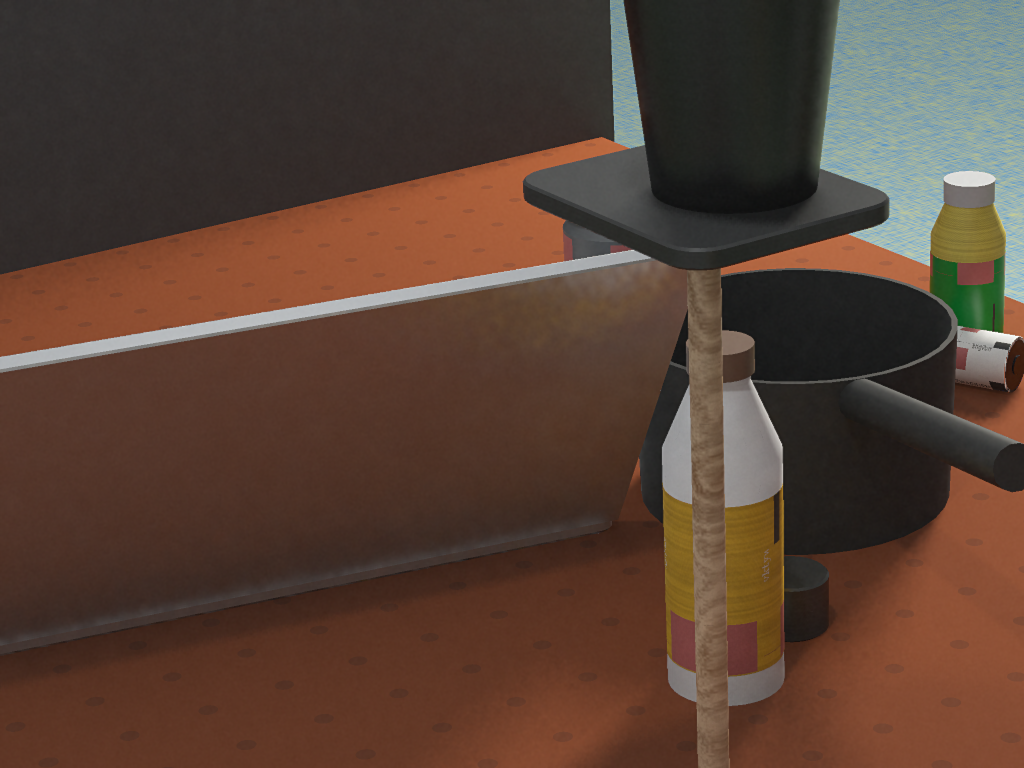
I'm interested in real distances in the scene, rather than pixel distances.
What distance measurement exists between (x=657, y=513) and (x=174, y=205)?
0.601m

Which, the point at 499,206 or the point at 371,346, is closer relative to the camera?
the point at 371,346

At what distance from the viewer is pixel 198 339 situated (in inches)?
42.77

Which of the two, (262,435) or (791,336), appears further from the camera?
(791,336)

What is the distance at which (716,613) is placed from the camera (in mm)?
979

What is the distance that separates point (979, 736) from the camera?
112.3 centimetres

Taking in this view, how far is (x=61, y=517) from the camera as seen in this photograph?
116.1cm

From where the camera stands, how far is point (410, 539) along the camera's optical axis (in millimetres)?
1279

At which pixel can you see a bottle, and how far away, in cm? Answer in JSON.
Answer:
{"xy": [970, 252], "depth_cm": 149.5}

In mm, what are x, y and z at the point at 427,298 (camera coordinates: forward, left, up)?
(1118, 37, 37)

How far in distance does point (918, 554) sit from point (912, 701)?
15.1cm

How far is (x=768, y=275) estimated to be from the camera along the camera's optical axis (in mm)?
1415

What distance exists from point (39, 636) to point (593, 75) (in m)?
0.872

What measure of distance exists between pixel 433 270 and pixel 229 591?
50.5 centimetres

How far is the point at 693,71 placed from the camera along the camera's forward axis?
86.9 centimetres

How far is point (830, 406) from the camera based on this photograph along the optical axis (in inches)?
49.82

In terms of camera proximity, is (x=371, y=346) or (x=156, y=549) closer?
(x=371, y=346)

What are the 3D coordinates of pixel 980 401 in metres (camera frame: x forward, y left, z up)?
(1.472, -0.270, -0.010)
